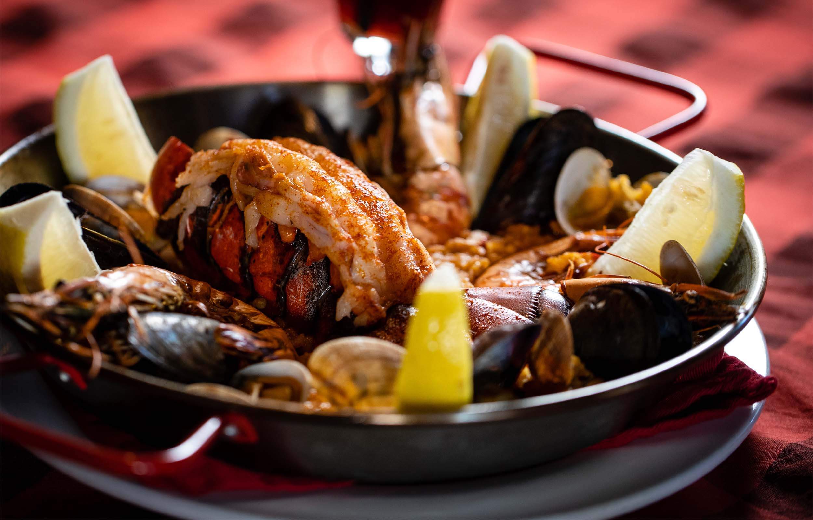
Give me the depth of the open clam shell @ (x=358, y=370). Use inches. Spell it out.

fourteen inches

What's the spatial distance between the black mussel shell @ (x=628, y=329) and the open clam shell @ (x=358, y=370)? Use inches. Spell it out.

four inches

Does the black mussel shell @ (x=628, y=329) surpass 0.5 inches in width?

yes

Camera-to-black mussel shell @ (x=628, y=329) range? Use inches. Spell it out.

fifteen inches

